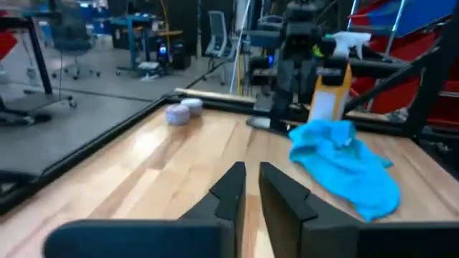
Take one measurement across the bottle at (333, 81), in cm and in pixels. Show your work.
Physical size ≈ 22.9 cm
Edges: (320, 119), (351, 32)
Size in the image = √((351 − 320)² + (119 − 32)²) = 92 px
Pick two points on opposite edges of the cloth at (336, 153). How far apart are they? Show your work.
Physical size ≈ 23.9 cm
Edges: (301, 125), (397, 204)
Size in the image = √((397 − 301)² + (204 − 125)²) = 124 px
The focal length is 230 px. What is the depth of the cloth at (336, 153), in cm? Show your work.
Depth = focal length × physical size ÷ size in the image = 230 × 23.9 ÷ 124 = 44.3 cm
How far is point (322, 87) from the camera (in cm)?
53.4
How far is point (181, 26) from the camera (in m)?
4.306
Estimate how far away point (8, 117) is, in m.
2.127
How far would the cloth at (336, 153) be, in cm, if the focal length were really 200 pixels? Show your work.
Depth = focal length × physical size ÷ size in the image = 200 × 23.9 ÷ 124 = 38.5 cm
